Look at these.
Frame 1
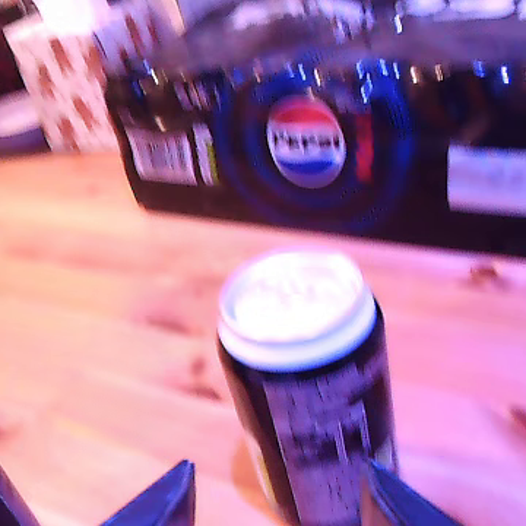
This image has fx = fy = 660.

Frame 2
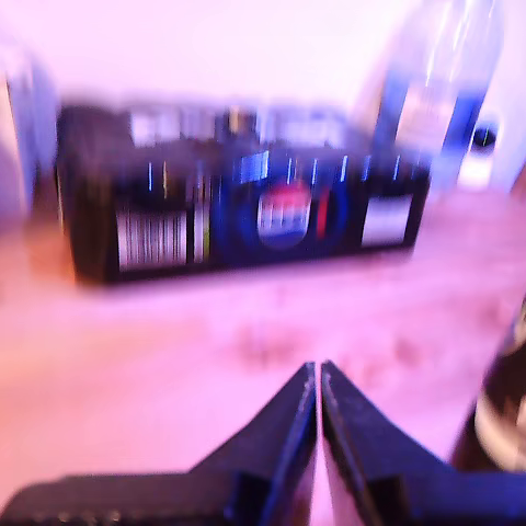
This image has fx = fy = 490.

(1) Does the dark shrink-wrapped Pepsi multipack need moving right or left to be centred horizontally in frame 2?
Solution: right
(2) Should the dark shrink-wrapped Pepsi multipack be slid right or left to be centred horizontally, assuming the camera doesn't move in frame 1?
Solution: left
